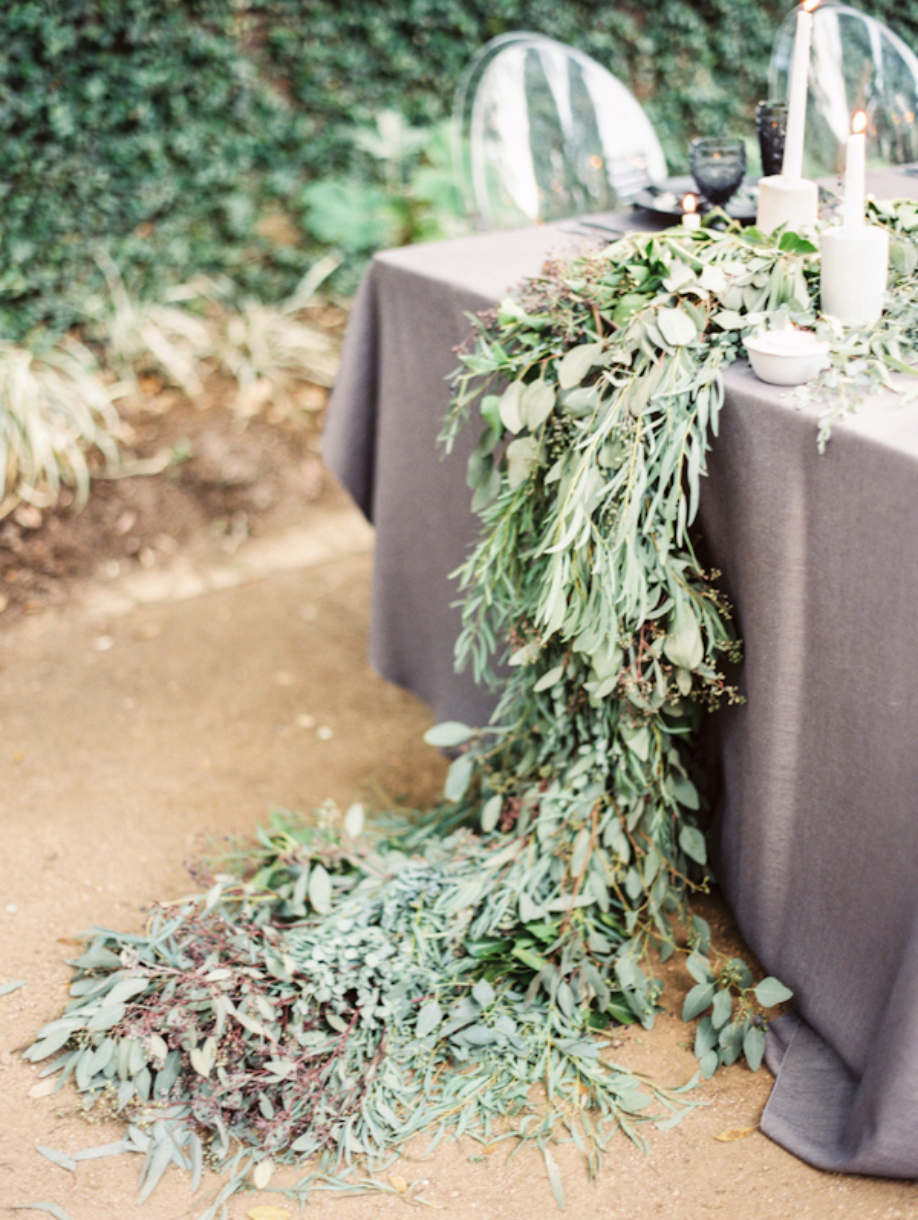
**The white pillar candle at [856, 172] or the clear acrylic chair at [548, 135], which one's closer?
[1] the clear acrylic chair [2] the white pillar candle**
[2] the white pillar candle

**Quick one: depth of the white candle holder at [854, 273]?
[1] 1.59m [2] 0.90m**
[1] 1.59m

**Of point [95, 784] and the small white bowl, which lies nearer to the camera?
[1] point [95, 784] [2] the small white bowl**
[2] the small white bowl

**Could you estimate how far point [874, 71] is from the camera?
[1] 7.85m [2] 5.43m [3] 2.60m [4] 3.76m**
[3] 2.60m

